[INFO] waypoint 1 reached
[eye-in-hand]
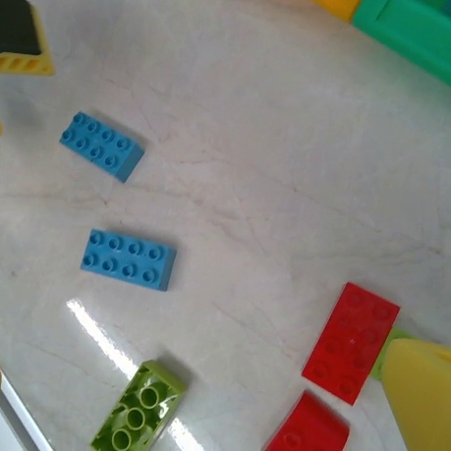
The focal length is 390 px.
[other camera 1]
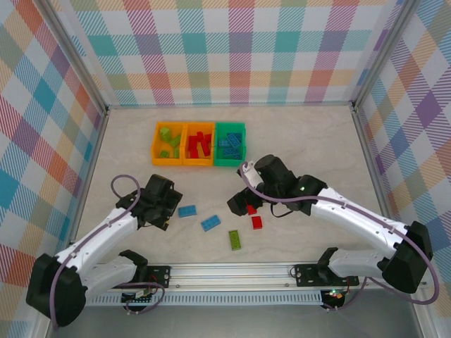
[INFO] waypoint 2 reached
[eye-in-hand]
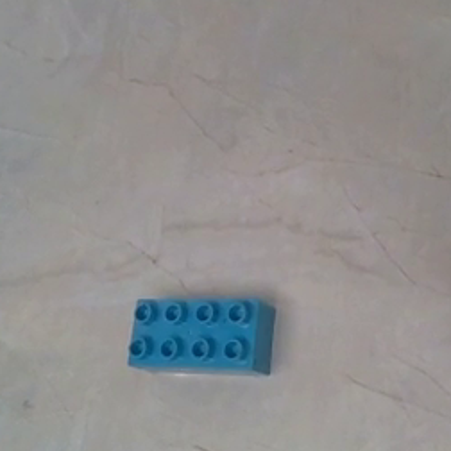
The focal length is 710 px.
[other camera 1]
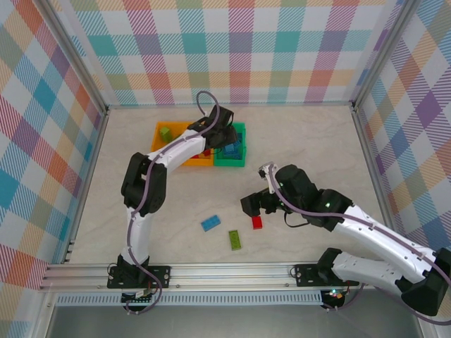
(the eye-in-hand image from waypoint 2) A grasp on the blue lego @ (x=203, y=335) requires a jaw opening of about 0.03 metres.
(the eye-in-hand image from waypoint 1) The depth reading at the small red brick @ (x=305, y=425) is 0.22 metres.
